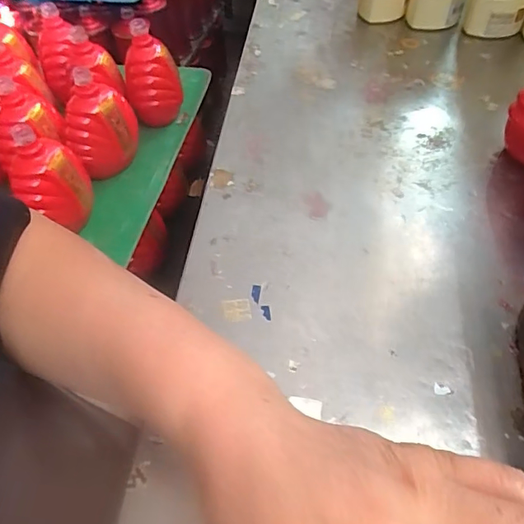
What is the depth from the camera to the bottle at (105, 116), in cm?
75.8
